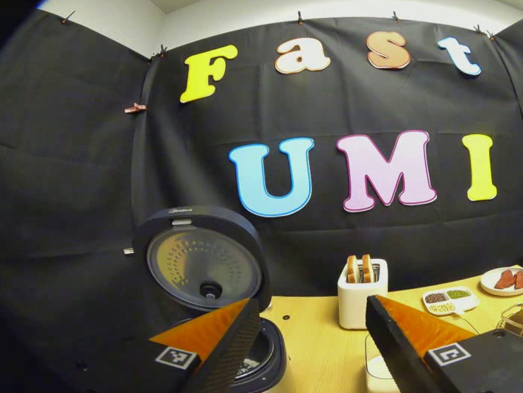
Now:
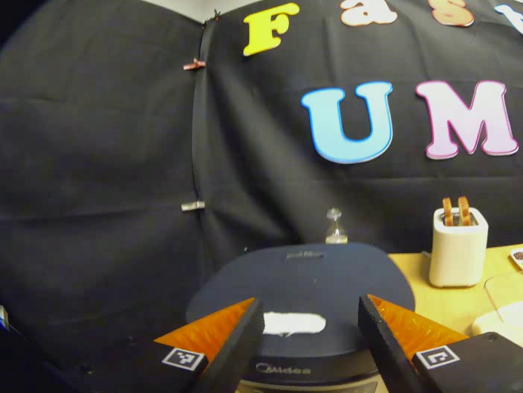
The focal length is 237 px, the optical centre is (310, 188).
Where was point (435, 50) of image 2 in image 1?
[362, 100]
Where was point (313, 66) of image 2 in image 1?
[242, 119]
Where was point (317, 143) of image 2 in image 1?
[242, 198]
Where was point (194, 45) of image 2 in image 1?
[137, 84]
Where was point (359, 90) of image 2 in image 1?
[282, 146]
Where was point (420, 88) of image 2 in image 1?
[340, 143]
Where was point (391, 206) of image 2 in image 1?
[310, 255]
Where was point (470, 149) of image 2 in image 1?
[387, 202]
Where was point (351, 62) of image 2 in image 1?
[278, 114]
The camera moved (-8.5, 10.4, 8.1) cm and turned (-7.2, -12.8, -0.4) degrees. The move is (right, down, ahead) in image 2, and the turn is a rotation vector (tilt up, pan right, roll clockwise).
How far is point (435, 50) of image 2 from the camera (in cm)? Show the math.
Same point in image 1: (362, 100)
Lens distortion: too large to triangulate
Estimated depth ≈ 66.0 cm
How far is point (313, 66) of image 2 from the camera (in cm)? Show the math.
Same point in image 1: (242, 119)
Lens distortion: too large to triangulate
Estimated depth ≈ 81.5 cm
